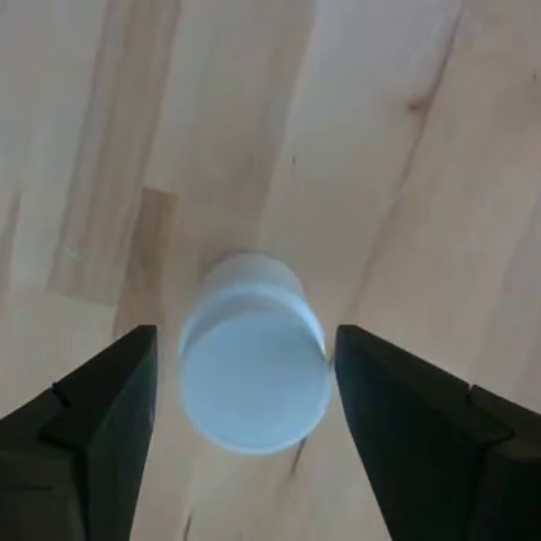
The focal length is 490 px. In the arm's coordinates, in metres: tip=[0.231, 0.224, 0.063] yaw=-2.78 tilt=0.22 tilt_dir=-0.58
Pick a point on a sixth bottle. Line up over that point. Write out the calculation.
Sixth bottle: pixel (251, 373)
Where the gripper would land: (256, 347)
Gap right in the image ≈ -0.001 m
Gap up in the image ≈ -0.006 m
Image right, in the arm's axes = (cos(yaw), sin(yaw)) = (cos(-2.78), sin(-2.78)) = (-0.935, -0.354)
Image up, in the arm's axes = (-sin(yaw), cos(yaw)) = (0.354, -0.935)
Move = gap right × image right + gap up × image up = -0.001 × (-0.935, -0.354) + (-0.006) × (0.354, -0.935) = (-0.001, 0.006) m
New position = tip + move = (0.231, 0.224) + (-0.001, 0.006) = (0.230, 0.230) m
Length of the move = √((-0.001)² + 0.006²) = 0.006 m
Lined up to begin with (within 0.02 m)? 0.006 < 0.02, so yes
